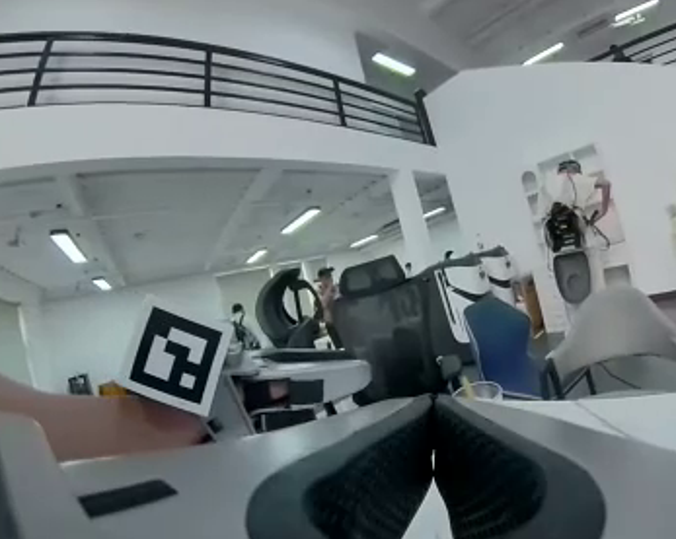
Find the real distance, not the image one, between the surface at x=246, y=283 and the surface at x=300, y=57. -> 503.2 centimeters
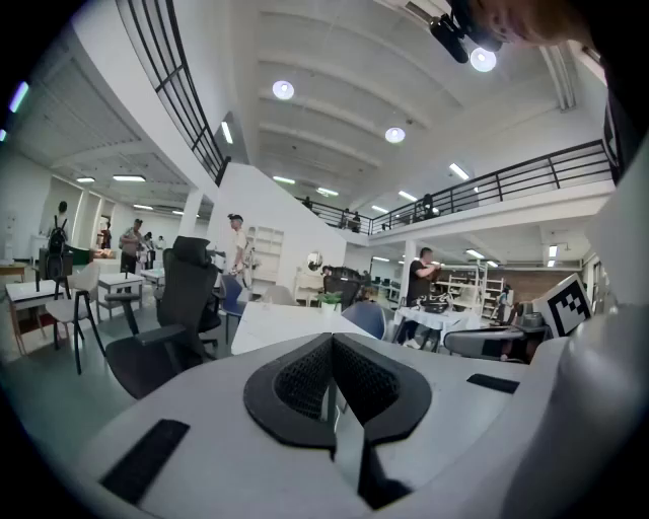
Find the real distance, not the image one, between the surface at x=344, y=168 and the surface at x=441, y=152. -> 407.9 centimeters
